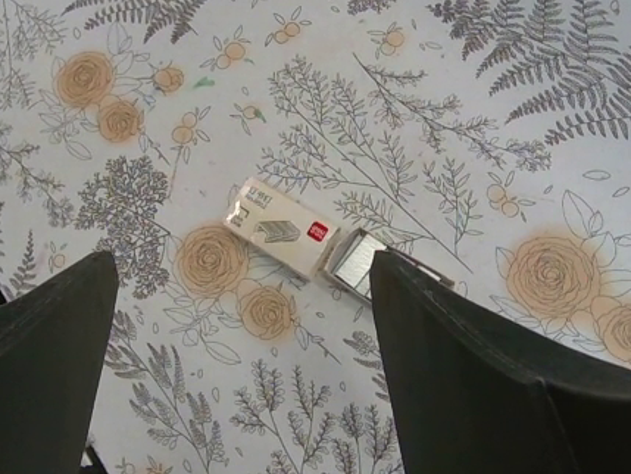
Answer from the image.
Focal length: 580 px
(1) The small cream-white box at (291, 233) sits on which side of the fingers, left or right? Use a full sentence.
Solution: Relative to the end effector, the small cream-white box falls on the right.
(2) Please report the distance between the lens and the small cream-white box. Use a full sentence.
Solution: Relative to the camera, the small cream-white box sits at a depth of 0.292 m.
